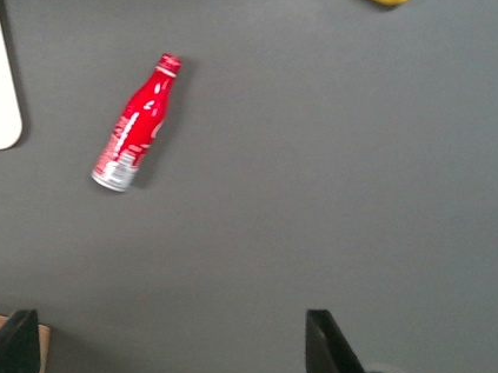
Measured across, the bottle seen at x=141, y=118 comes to 5.1 cm.
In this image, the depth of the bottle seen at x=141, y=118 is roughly 57.1 cm.
